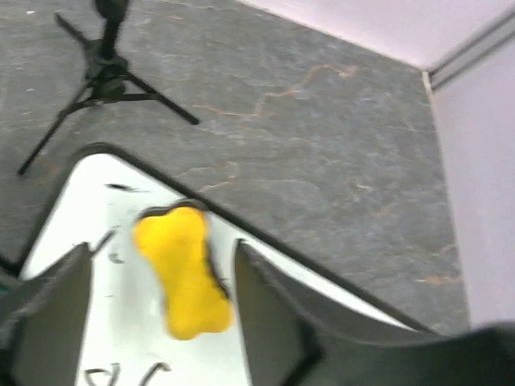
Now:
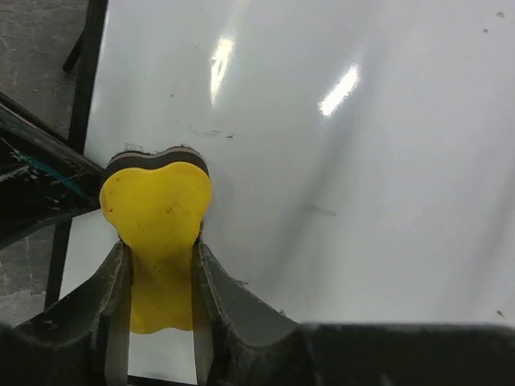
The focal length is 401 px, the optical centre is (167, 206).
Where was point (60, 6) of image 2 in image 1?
[21, 125]
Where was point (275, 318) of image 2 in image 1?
on the gripper
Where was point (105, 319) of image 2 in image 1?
on the gripper
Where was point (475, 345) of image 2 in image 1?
on the gripper
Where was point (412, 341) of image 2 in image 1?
on the gripper
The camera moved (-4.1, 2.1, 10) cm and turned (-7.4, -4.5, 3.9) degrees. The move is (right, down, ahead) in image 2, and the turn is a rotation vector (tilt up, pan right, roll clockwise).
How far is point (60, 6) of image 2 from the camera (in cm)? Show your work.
In image 1: (21, 125)
Lens distortion: small
With the camera's turn undone = (21, 125) rotated by (7.4, 4.5, -3.9) degrees = (45, 82)
Disparity in y = 82 - 6 = 76 px
Pixels from centre = 82 - 206 = -124 px
Depth = (focal length * move down - pixels from centre * move ahead) / disparity = (401 * 2.1 - (-124) * 10) / 76 = (842.1 - (-1240)) / 76 = 2082.1 / 76 = 27.4 cm
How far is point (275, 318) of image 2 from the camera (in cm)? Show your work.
In image 1: it moves with the camera, so can't triangulate
Depth ~ 8.0 cm
